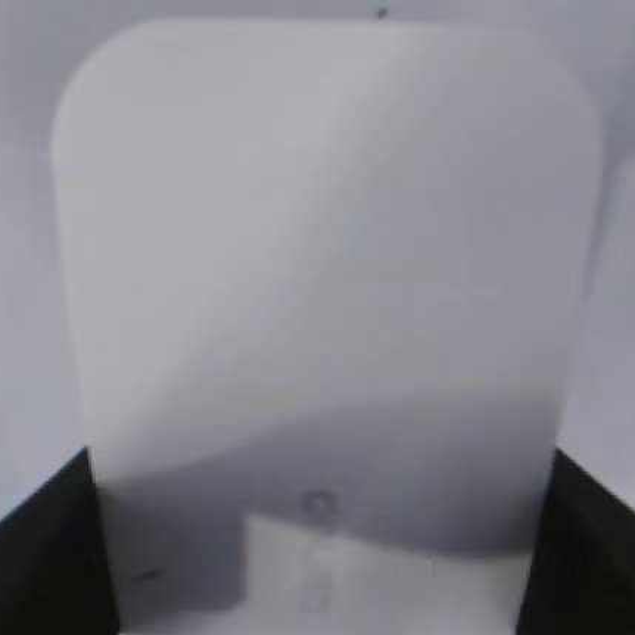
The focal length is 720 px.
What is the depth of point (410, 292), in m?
0.089
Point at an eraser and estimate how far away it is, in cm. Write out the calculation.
Pixel: (327, 295)
Edges: (78, 363), (563, 363)
Size in pixels = 563 − 78 = 485 px
Physical size ≈ 6.2 cm
Depth = focal length × physical size ÷ size in pixels = 720 × 6.2 ÷ 485 = 9.2 cm
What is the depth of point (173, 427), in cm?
9.6
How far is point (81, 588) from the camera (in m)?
0.094
